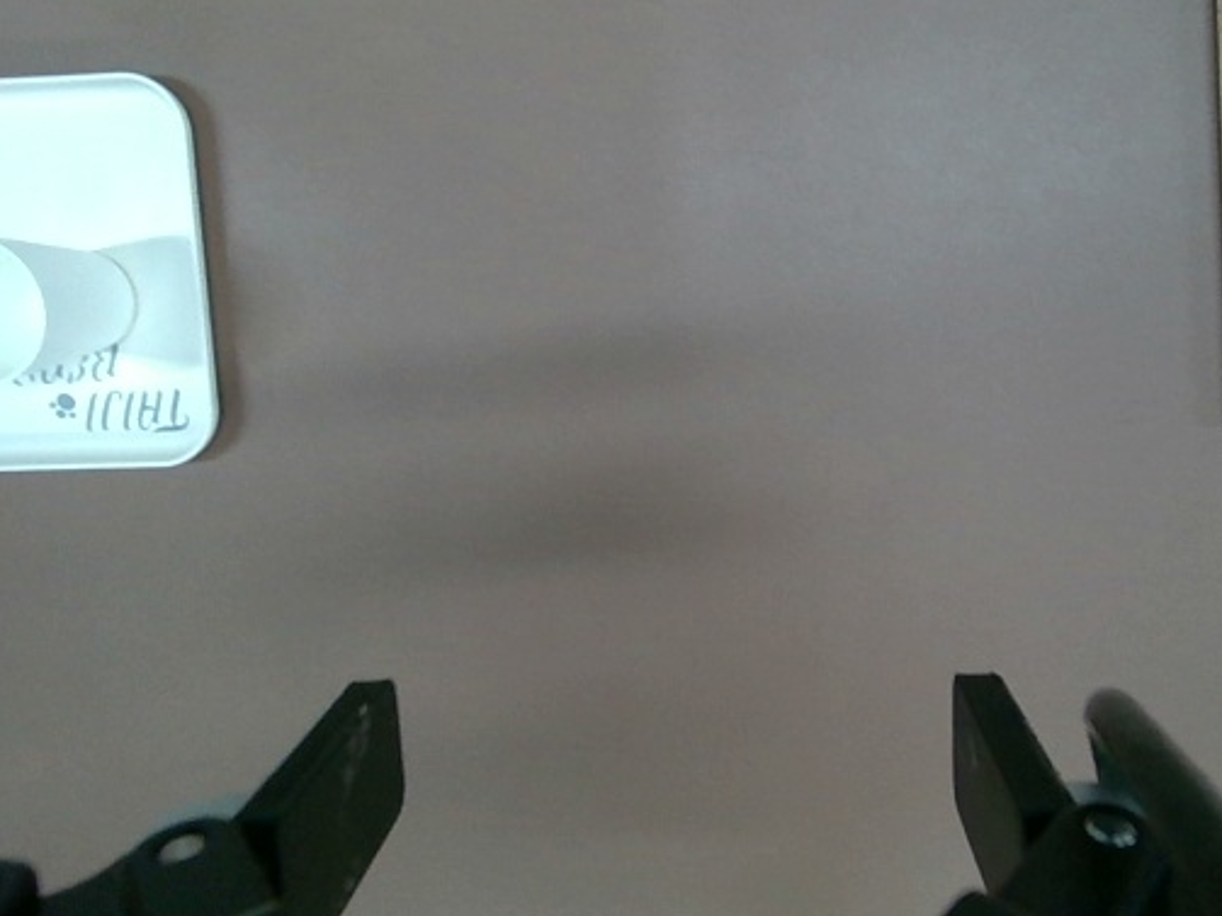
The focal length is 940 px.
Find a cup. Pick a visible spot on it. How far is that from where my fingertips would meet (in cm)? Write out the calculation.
Where the fingertips would meet: at (675, 691), depth ≈ 16.4 cm
Cup: at (37, 307), depth ≈ 45.1 cm
Forward = object depth - fingertip depth = 45.1 - 16.4 = 28.7 cm
Right of the fingertips ≈ -32.8 cm
Down from the fingertips ≈ -8.0 cm
Straight-line distance = √(forward² + right² + down²) = √(28.7² + (-32.8)² + (-8.0)²) = 44.3 cm
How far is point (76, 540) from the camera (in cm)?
55.3
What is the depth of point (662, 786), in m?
0.553
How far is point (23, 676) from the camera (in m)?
0.565
